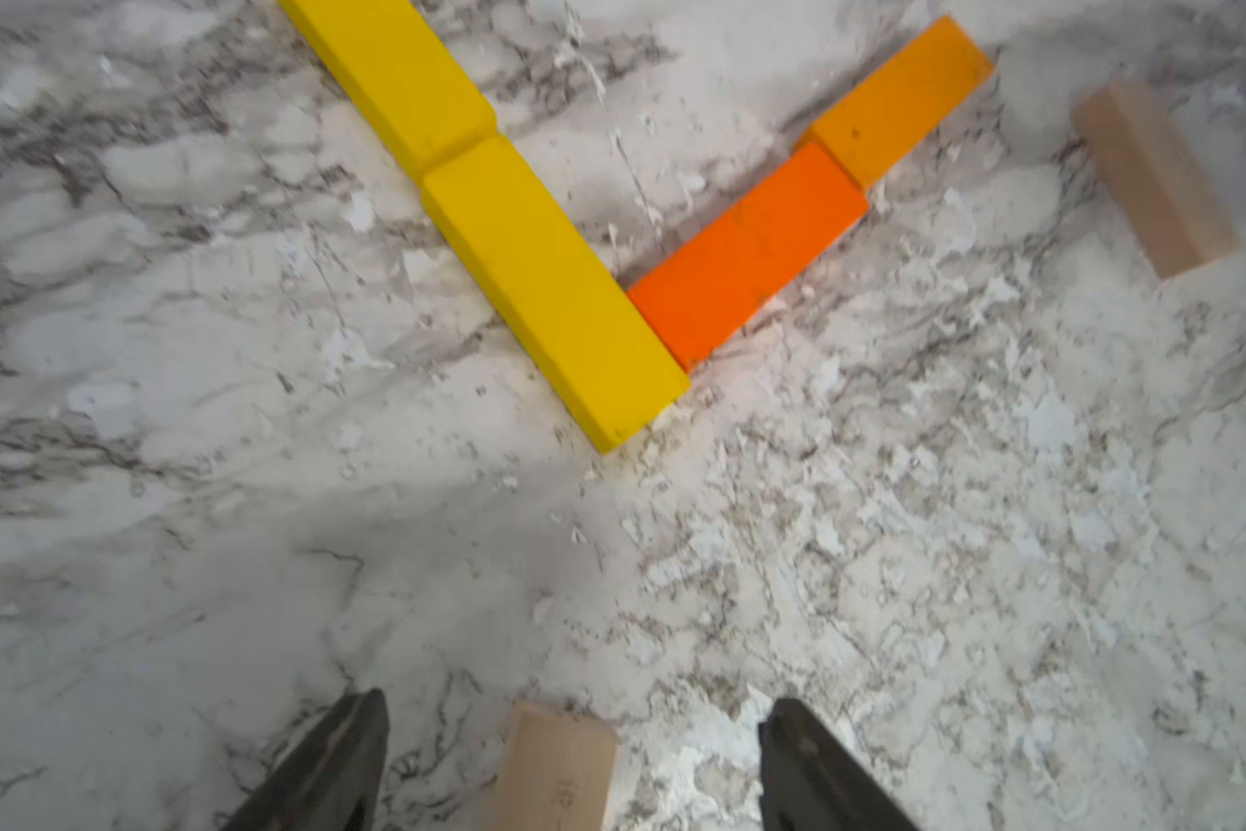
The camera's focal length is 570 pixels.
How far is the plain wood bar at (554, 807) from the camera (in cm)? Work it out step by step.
Physical size ≈ 2.7 cm
Endpoints: (493, 796), (605, 817)
Size in the image = √((605 - 493)² + (817 - 796)²) = 114 px
Depth = focal length · physical size / size in the image = 570 · 2.7 / 114 = 13.5 cm
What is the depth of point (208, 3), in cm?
17.7
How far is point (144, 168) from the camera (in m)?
0.16
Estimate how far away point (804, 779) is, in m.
0.07
